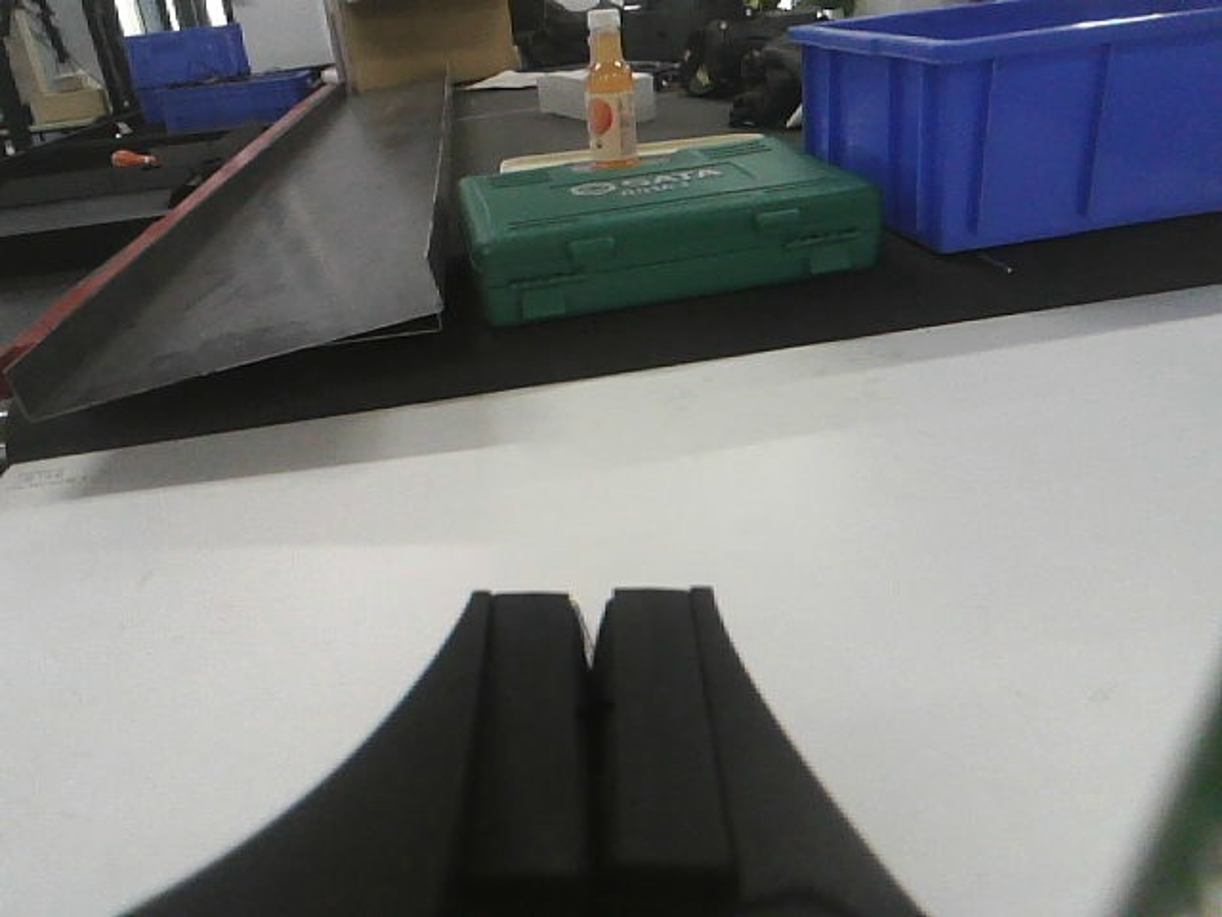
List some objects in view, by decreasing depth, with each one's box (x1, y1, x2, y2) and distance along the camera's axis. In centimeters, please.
- orange juice bottle: [586, 10, 640, 166], 117.2 cm
- blue plastic bin: [792, 0, 1222, 252], 77.2 cm
- green plastic tool case: [458, 138, 880, 325], 75.3 cm

